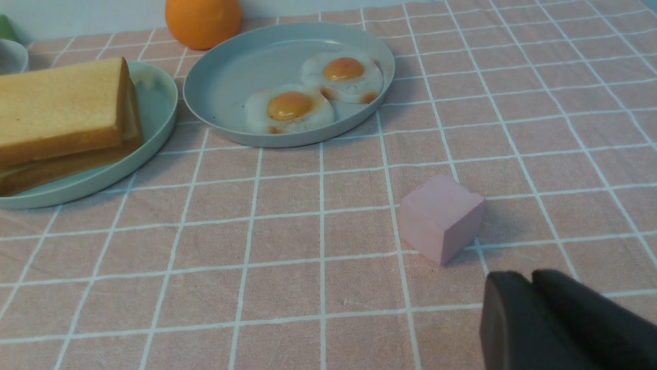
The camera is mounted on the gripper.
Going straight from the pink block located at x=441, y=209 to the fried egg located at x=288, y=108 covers 183 millimetres.
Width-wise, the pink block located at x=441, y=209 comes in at 50 millimetres.
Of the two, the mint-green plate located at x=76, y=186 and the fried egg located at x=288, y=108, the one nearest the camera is the mint-green plate.
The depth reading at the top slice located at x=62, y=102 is 362 millimetres.
